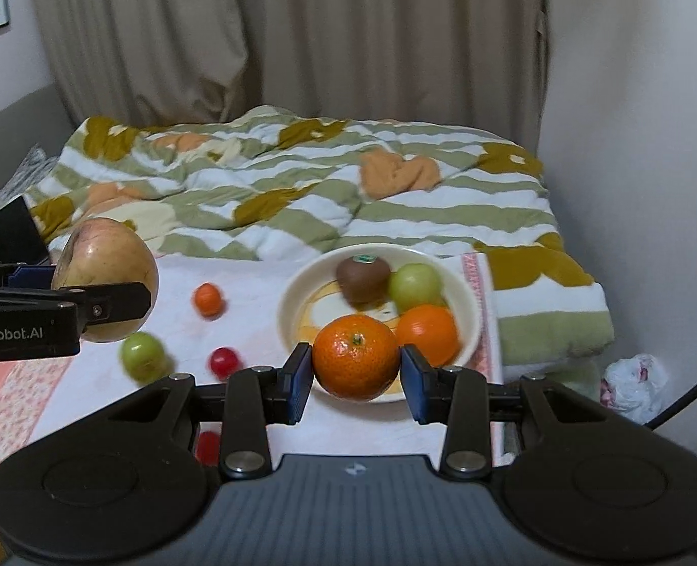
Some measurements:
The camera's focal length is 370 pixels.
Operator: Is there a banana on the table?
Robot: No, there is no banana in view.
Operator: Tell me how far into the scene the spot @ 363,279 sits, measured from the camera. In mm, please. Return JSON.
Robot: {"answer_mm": 387}
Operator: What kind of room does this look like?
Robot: A bedroom
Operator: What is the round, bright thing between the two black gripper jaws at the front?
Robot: It is an orange.
